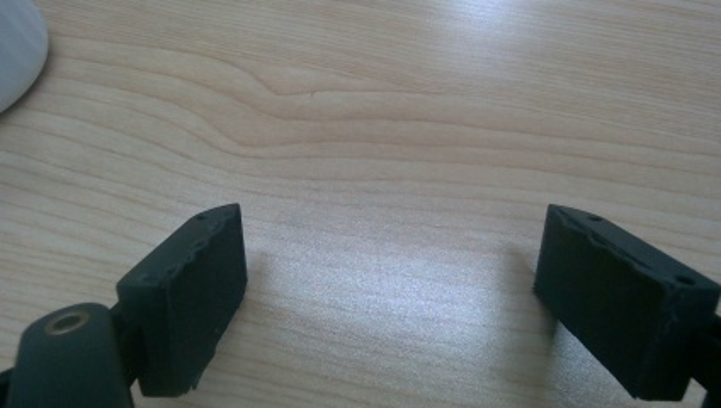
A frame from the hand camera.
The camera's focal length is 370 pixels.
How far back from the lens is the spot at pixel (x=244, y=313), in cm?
10.0 cm.

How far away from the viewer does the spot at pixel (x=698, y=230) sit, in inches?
4.4 in.

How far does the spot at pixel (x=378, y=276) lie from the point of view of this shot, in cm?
10.5 cm.

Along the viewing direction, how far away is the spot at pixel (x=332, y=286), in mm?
104 mm.

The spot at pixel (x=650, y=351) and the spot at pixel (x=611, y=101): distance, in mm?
106 mm.

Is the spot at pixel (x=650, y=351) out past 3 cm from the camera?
Yes.

